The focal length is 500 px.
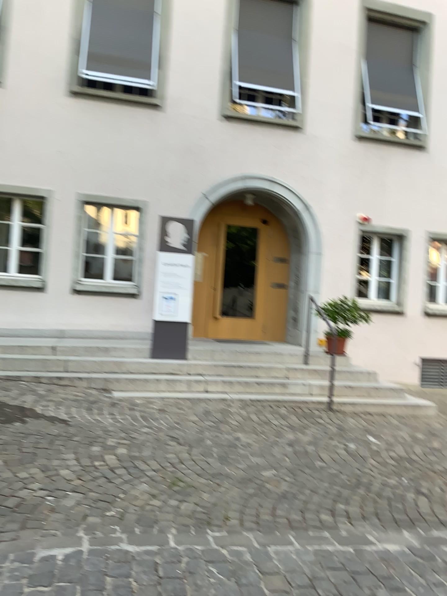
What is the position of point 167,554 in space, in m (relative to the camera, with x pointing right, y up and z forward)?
(-0.28, -1.35, 2.55)

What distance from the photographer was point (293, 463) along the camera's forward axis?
4098 mm

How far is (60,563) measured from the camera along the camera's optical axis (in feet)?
7.83

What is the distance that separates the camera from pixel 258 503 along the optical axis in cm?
331

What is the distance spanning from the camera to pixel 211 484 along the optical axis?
3.56 metres

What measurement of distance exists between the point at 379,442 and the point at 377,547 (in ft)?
6.85

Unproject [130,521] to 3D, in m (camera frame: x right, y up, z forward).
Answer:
(-0.54, -1.35, 2.91)

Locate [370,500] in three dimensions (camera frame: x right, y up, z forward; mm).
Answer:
(1040, -1473, 3496)

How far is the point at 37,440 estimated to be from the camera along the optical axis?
4059mm

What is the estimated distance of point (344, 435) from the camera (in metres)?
4.91

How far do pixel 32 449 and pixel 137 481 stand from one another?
3.14ft

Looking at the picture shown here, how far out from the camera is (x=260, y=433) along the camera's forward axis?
4.83 m

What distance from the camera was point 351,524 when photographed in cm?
311

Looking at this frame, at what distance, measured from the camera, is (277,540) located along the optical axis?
2.81 metres
